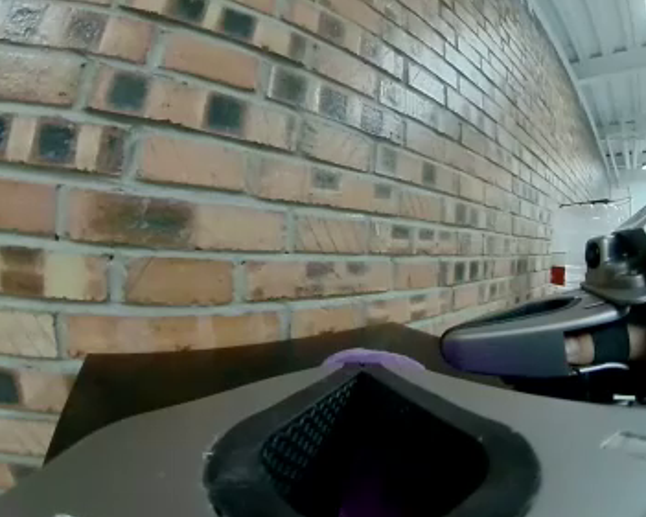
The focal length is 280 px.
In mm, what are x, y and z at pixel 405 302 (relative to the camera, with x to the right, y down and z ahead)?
(141, 78, 466)

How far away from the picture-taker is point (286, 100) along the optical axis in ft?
1.018

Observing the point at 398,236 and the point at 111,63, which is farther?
the point at 398,236

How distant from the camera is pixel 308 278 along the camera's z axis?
360 mm

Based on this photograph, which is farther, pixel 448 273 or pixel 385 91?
pixel 448 273

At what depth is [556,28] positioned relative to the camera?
1.266 meters

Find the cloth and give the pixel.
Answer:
(396, 359)

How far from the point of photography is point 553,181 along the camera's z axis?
0.934m

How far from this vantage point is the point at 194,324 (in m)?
0.292

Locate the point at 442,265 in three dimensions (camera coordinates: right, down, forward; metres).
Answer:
(0.232, 0.019, 0.513)

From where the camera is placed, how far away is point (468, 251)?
56.2 centimetres

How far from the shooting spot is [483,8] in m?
0.558

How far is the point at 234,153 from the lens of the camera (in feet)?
0.950

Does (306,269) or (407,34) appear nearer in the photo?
(306,269)

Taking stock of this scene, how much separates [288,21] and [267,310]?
14.94 inches

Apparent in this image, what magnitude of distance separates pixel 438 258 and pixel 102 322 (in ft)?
1.696

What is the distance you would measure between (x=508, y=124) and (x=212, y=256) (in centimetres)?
85.4

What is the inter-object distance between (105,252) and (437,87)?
599 millimetres
